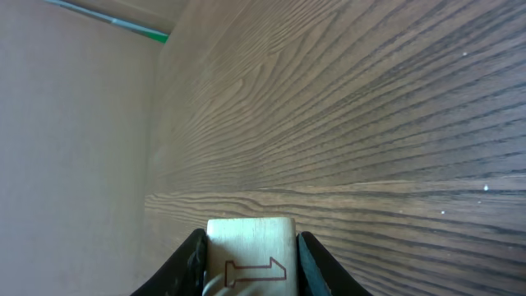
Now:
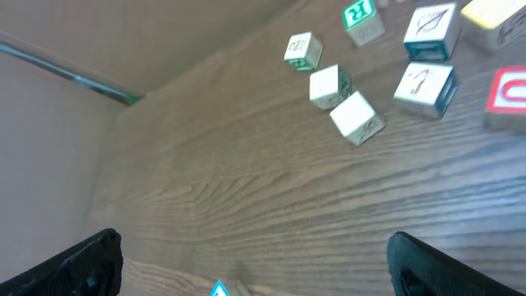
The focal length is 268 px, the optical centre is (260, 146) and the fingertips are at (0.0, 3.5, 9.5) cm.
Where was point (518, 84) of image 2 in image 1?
out of view
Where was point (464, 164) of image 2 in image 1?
out of view
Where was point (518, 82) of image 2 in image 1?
out of view
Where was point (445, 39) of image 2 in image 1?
out of view
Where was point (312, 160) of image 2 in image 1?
out of view
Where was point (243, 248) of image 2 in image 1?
[336, 128]
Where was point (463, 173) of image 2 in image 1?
out of view
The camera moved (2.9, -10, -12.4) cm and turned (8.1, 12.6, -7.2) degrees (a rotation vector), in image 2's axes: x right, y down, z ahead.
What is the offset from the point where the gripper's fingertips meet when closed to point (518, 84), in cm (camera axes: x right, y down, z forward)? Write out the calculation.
Same point in image 1: out of view, so can't triangulate
Depth ~ 15.9 cm
Right of the camera ~ 15.5 cm
Down from the camera ~ -3.7 cm
Offset = (right, down, depth) - fingertips = (15.5, -3.7, 15.9) - (0.0, 3.5, 9.5) = (15.5, -7.2, 6.4) cm
Is that point where the fingertips would close? no
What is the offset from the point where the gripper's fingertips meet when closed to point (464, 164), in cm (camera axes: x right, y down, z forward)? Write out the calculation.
Same point in image 1: out of view, so can't triangulate
Depth ~ 19.0 cm
Right of the camera ~ 14.7 cm
Down from the camera ~ 1.3 cm
Offset = (right, down, depth) - fingertips = (14.7, 1.3, 19.0) - (0.0, 3.5, 9.5) = (14.7, -2.2, 9.5) cm
Is that point where the fingertips would close? no
